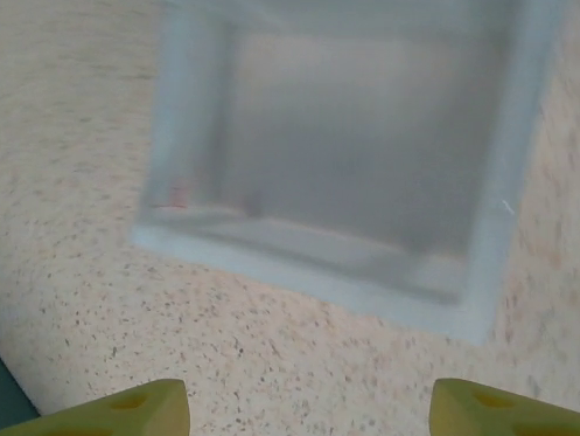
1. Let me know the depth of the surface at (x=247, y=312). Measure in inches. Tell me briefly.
The surface at (x=247, y=312) sits 10.2 in from the camera.
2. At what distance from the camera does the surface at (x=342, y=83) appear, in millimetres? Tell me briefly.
The range from the camera to the surface at (x=342, y=83) is 228 mm.
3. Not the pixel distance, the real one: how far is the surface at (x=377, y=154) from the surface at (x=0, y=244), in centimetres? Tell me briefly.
The 3D distance between the surface at (x=377, y=154) and the surface at (x=0, y=244) comes to 30.7 cm.
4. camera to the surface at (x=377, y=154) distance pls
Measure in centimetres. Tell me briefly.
The camera sees the surface at (x=377, y=154) at a depth of 22.1 cm.
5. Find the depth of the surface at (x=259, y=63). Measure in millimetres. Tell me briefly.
The surface at (x=259, y=63) has a depth from the camera of 248 mm.
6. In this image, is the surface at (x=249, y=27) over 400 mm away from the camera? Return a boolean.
False
